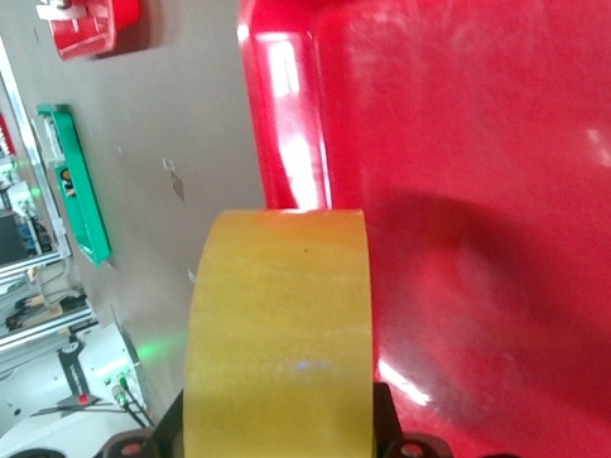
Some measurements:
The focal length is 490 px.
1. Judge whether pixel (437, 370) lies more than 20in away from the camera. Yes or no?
No.
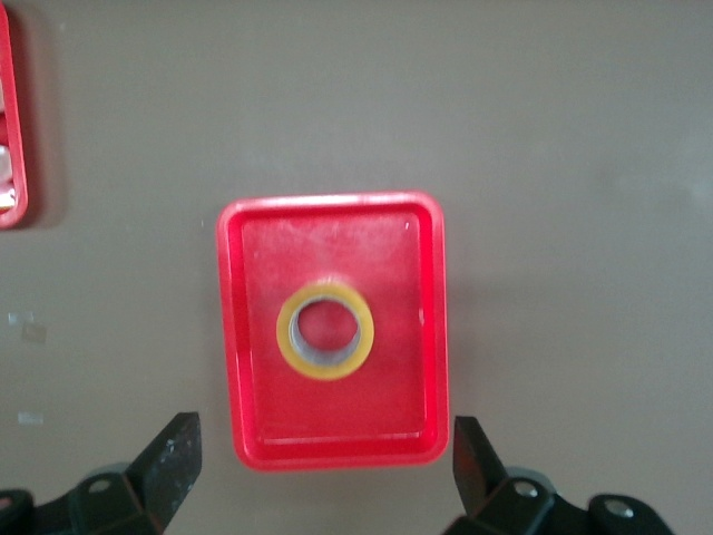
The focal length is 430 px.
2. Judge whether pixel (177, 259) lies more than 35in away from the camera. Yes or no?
No.
